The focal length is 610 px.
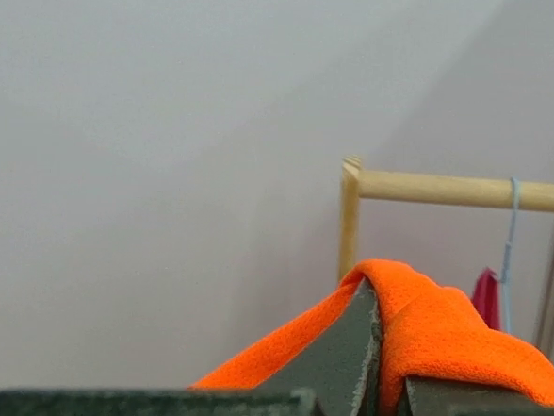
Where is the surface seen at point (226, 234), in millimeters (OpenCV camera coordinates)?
(-54, 30, 716)

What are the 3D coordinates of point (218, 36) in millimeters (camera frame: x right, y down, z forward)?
(-56, -172, 633)

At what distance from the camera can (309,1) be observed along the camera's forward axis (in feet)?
2.147

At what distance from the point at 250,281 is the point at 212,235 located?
82mm

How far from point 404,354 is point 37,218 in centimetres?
58.6

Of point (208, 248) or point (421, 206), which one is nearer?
point (208, 248)

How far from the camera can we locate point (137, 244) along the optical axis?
2.223 feet

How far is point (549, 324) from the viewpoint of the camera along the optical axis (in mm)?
1023

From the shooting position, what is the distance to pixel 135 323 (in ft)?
2.330

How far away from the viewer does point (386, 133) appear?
0.751 meters

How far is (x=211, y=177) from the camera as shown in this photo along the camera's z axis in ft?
2.242

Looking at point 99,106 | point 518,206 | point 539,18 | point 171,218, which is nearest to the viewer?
point 518,206

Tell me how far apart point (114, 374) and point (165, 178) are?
23.1 cm

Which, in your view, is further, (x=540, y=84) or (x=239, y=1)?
(x=540, y=84)

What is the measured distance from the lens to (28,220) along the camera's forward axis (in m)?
0.624

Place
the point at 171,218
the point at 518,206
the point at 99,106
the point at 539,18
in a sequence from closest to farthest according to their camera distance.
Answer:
the point at 518,206 → the point at 99,106 → the point at 171,218 → the point at 539,18

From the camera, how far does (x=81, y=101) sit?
0.605 metres

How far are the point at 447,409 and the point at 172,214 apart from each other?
0.626 m

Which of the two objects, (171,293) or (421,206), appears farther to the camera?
(421,206)

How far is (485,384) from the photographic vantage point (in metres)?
0.077

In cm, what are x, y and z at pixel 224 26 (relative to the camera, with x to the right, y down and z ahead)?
(-5.0, -18.1, 63.1)

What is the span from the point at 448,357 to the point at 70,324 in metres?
0.644

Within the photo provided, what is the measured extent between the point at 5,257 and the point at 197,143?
20.7 centimetres
